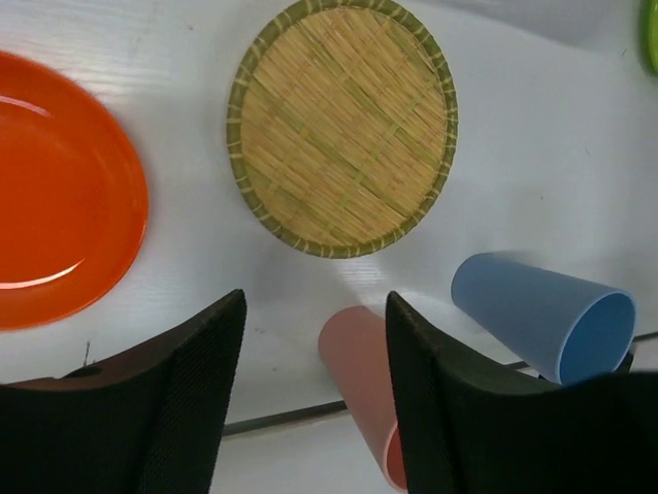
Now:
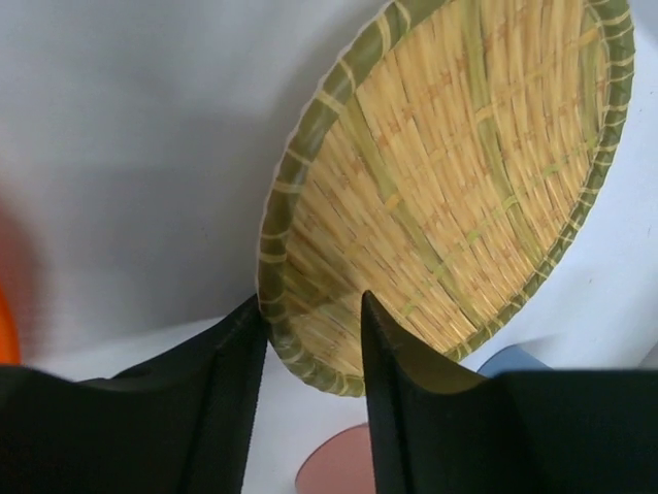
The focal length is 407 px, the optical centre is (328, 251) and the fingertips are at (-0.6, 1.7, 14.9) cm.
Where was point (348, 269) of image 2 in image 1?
[289, 172]
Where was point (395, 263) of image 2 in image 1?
[322, 172]
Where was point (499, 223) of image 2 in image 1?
[393, 143]
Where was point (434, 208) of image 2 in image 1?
[337, 136]
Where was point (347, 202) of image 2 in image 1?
[273, 133]
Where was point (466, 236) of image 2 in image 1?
[371, 153]
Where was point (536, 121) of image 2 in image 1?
[384, 75]
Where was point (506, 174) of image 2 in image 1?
[382, 110]
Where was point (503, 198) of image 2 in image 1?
[387, 126]
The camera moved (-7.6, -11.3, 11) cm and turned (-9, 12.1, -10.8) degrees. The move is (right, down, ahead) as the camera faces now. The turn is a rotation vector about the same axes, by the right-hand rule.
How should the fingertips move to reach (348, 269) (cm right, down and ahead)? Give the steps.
Same point in image 1: (289, 172)
Lens distortion: small
Corrected for the turn = (289, 172) rotated by (9, -12.1, 10.8) degrees = (219, 83)
Parallax in y = 83 - 269 = -186 px
Pixels from centre = 83 - 251 = -168 px
Depth = (focal length * move down - pixels from centre * move ahead) / parallax = (407 * (-11.3) - (-168) * 11) / (-186) = (-4599.1 - (-1848)) / (-186) = -2751.1 / (-186) = 14.8 cm
Right of the camera = (x - centre x) * depth / focal length = (348 - 328) * 14.8 / 407 = 0.7 cm
Down from the camera = (y - centre y) * depth / focal length = (269 - 251) * 14.8 / 407 = 0.7 cm
Offset = (right, down, depth) - fingertips = (0.7, 0.7, 14.8) - (-0.6, 1.7, 14.9) = (1.3, -1.0, -0.1) cm
Would closing now pinch that exact spot? maybe
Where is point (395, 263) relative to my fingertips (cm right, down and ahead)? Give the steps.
Same point in image 1: (322, 172)
Lens distortion: small
Corrected for the turn = (322, 172) rotated by (9, -12.1, 10.8) degrees = (255, 92)
Parallax in y = 92 - 263 = -171 px
Pixels from centre = 92 - 251 = -159 px
Depth = (focal length * move down - pixels from centre * move ahead) / parallax = (407 * (-11.3) - (-159) * 11) / (-171) = (-4599.1 - (-1749)) / (-171) = -2850.1 / (-171) = 16.7 cm
Right of the camera = (x - centre x) * depth / focal length = (395 - 328) * 16.7 / 407 = 2.7 cm
Down from the camera = (y - centre y) * depth / focal length = (263 - 251) * 16.7 / 407 = 0.5 cm
Offset = (right, down, depth) - fingertips = (2.7, 0.5, 16.7) - (-0.6, 1.7, 14.9) = (3.3, -1.2, 1.8) cm
Would closing now pinch that exact spot? no
